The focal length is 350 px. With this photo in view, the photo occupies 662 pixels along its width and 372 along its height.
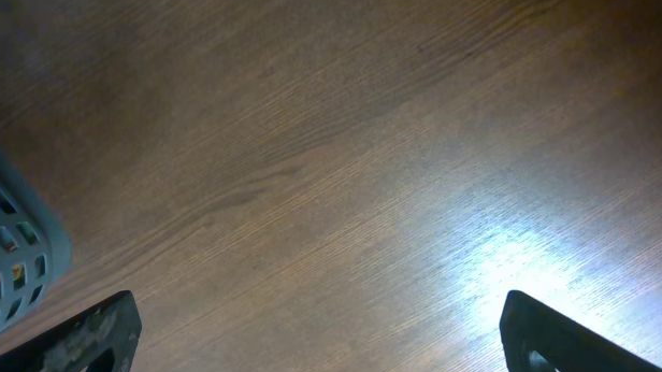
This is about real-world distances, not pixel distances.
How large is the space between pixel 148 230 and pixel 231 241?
7.9cm

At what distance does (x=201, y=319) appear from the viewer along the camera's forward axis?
1.109 ft

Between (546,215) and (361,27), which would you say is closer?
(361,27)

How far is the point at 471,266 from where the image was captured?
34.3 cm

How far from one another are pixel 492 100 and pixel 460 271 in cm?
16.6

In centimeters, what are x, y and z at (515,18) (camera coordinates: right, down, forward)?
(16.9, -15.3, 31.9)

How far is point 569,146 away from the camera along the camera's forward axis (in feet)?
1.094

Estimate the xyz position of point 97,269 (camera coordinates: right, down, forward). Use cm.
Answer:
(-22.5, 8.0, 32.8)

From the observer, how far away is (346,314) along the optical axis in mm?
343

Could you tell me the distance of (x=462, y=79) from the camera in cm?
32.3

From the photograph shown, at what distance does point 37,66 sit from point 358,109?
29.4cm

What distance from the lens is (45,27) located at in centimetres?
30.3

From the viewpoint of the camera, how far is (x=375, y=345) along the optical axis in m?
0.348

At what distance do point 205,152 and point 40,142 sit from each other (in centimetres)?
15.3

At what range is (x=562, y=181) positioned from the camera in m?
0.337

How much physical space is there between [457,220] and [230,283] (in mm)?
226

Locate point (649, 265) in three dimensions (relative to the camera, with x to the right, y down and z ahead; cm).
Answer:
(31.5, 7.8, 35.0)

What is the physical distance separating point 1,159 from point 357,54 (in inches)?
13.26

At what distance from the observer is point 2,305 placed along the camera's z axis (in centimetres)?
23.9
